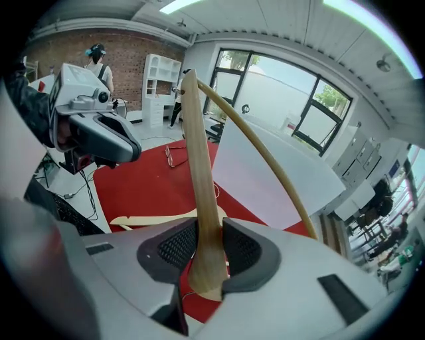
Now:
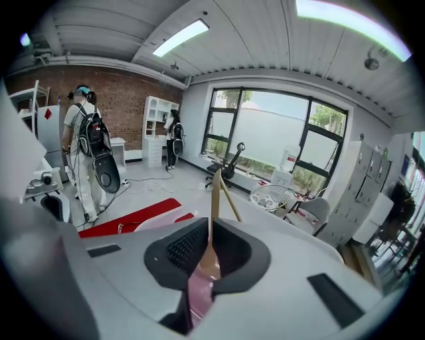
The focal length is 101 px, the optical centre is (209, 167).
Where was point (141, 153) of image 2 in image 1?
[142, 114]
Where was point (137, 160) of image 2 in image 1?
[137, 121]
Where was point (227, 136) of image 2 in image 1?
[231, 98]
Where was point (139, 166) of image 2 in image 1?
[139, 127]
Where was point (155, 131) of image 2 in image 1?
[155, 90]
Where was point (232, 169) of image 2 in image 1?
hidden
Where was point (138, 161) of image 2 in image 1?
[138, 122]
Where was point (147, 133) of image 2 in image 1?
[148, 92]
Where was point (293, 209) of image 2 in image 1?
hidden
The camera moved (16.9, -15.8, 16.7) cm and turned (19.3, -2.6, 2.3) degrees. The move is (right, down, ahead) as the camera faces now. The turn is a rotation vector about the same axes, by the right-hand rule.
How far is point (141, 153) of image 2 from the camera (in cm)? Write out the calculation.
In image 1: (142, 114)
Lens distortion: too large to triangulate
Estimated depth ≈ 287.5 cm
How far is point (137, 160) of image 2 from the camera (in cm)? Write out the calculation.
In image 1: (137, 121)
Lens distortion: too large to triangulate
Estimated depth ≈ 283.3 cm
